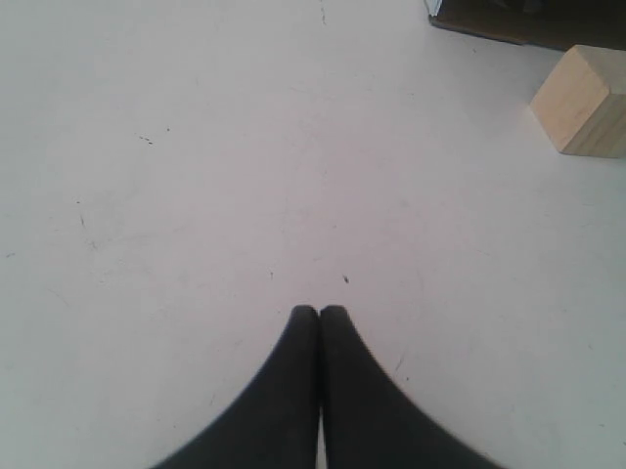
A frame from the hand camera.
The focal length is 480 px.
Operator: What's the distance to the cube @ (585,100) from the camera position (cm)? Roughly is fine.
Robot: Looking through the camera, the cube @ (585,100) is about 40 cm away.
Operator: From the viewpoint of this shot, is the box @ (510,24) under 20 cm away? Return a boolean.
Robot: false
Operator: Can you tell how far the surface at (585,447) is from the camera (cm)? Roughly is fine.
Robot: In this image, the depth of the surface at (585,447) is roughly 26 cm.
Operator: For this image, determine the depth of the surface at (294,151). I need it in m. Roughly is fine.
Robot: From the viewpoint of this photo, the surface at (294,151) is 0.35 m away.
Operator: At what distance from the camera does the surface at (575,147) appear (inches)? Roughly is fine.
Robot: The camera sees the surface at (575,147) at a depth of 16 in.
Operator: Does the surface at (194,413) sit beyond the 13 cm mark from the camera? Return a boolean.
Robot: true
